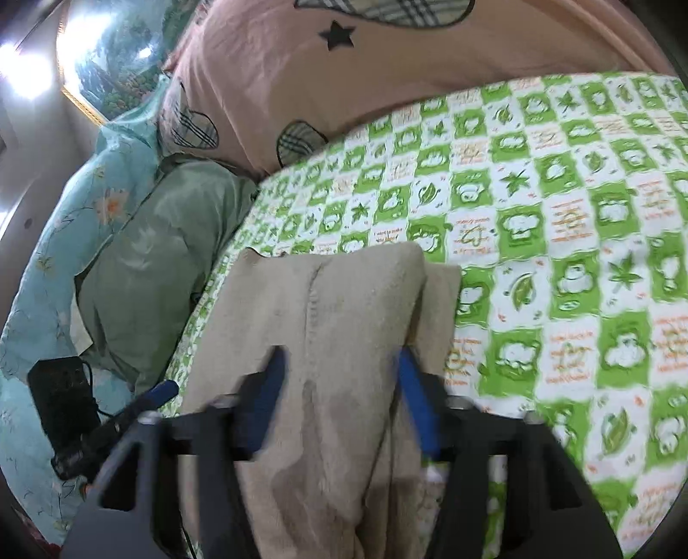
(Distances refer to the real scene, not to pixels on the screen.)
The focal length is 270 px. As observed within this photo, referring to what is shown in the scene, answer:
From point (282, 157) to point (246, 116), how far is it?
11.0cm

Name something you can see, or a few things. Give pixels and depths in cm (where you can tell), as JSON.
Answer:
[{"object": "green pillow", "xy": [172, 237], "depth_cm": 46.7}, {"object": "sheet", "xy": [559, 258], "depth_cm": 13.9}, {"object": "teal floral blanket", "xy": [65, 215]}]

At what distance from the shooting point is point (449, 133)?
0.243 meters

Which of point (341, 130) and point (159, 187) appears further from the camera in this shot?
point (159, 187)

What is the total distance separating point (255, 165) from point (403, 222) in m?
0.400

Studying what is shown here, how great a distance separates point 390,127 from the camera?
30.4cm

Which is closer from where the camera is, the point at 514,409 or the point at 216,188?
the point at 514,409

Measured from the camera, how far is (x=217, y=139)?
1.516ft

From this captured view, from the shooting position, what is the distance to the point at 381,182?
0.281 metres

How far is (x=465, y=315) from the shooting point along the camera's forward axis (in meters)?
0.178

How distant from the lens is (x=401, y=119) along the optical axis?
11.55 inches

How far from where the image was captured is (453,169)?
0.222m

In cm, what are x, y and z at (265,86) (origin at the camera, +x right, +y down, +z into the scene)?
(-11.5, -30.6, 30.9)

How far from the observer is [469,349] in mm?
165

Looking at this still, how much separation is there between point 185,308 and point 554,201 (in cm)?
60.7

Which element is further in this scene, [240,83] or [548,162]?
[240,83]

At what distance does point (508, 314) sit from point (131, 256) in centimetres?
62.8

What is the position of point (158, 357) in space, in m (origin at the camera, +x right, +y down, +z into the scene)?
(-0.389, 0.152, 0.455)
